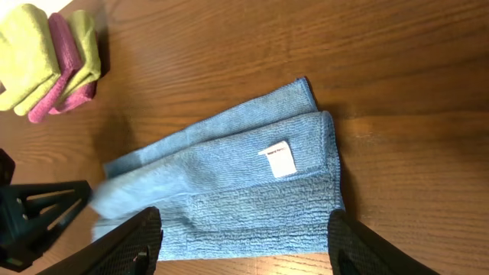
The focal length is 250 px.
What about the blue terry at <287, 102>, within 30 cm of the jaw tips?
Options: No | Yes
Yes
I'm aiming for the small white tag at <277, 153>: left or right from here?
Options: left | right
right
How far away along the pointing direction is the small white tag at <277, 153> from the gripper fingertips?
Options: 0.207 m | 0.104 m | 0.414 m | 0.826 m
0.104 m
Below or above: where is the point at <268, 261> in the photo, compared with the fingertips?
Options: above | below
below
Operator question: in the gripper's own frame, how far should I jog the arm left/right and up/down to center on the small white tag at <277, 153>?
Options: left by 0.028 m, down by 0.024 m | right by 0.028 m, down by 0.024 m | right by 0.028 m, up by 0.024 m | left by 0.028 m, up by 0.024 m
right by 0.028 m, down by 0.024 m
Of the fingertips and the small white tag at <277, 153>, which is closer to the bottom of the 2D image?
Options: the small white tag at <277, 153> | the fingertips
the fingertips
